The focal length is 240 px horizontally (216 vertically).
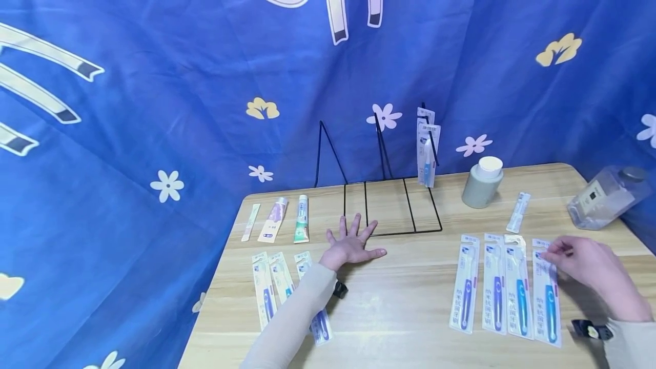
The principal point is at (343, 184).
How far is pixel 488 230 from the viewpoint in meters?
0.604

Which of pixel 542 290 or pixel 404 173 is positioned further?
pixel 404 173

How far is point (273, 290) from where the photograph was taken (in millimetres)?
581

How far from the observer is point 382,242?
62.2 centimetres

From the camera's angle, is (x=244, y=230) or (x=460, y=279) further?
(x=244, y=230)

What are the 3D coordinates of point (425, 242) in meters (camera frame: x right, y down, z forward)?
(0.205, 0.162, 0.605)

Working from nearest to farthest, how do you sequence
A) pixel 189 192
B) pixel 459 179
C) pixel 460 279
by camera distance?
pixel 460 279, pixel 189 192, pixel 459 179

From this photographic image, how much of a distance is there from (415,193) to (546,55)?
433 millimetres

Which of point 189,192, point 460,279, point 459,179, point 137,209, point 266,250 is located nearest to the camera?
point 137,209

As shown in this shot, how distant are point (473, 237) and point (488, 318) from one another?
0.193m

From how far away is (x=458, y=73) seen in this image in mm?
489

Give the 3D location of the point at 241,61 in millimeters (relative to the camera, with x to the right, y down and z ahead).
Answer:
(-189, -252, 450)

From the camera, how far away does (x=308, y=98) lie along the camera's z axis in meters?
0.516

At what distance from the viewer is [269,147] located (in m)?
0.628

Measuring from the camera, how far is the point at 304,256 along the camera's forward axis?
633 millimetres

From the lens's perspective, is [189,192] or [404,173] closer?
[189,192]

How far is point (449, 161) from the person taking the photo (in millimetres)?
709

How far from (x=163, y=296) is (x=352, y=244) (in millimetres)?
437

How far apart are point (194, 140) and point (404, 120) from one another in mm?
501

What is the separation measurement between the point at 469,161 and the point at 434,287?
15.91 inches

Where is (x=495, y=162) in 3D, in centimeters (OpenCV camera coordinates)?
(34.3, -5.4, 54.5)

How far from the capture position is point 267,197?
2.663 feet

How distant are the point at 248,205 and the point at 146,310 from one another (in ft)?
1.224
